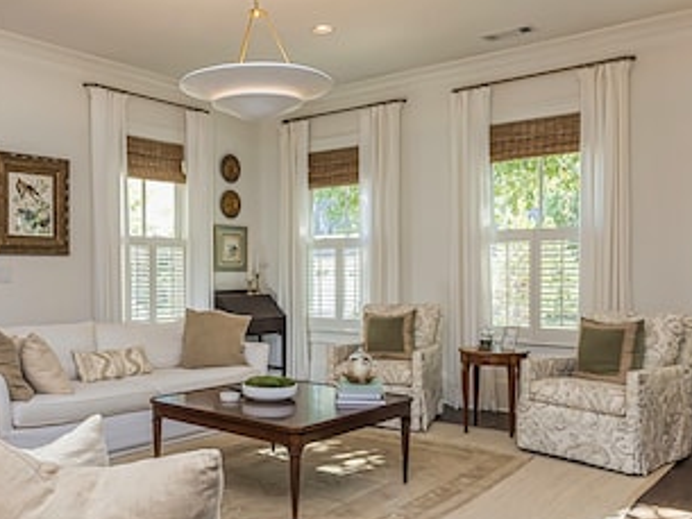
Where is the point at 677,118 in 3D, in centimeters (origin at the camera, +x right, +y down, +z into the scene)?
(235, -102, 552)

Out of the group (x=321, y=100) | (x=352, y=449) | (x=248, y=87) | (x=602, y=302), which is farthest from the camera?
(x=321, y=100)

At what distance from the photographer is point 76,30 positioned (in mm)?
5001

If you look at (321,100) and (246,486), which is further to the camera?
(321,100)

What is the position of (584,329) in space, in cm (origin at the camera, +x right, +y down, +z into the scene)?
(159, 48, 510)

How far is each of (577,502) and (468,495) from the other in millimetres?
542

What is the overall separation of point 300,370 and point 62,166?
312cm

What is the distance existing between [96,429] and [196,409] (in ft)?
6.81

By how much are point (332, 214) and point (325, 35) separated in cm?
205

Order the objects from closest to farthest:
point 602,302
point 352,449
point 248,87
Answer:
1. point 248,87
2. point 352,449
3. point 602,302

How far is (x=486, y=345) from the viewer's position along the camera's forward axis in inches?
220

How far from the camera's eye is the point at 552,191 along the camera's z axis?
5940mm

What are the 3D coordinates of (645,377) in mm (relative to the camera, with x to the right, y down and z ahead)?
(1703, 686, 4398)

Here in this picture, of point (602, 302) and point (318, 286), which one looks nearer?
point (602, 302)

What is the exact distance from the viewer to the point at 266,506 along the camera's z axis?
351 cm

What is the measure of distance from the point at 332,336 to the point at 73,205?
283 centimetres

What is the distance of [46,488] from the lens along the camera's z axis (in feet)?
4.07

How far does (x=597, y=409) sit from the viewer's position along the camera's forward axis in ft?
14.8

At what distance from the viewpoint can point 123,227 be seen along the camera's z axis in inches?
230

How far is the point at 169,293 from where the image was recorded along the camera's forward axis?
6326 millimetres

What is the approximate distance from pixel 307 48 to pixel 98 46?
1697mm

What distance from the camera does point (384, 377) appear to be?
5440mm

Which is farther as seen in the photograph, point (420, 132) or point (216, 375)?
point (420, 132)
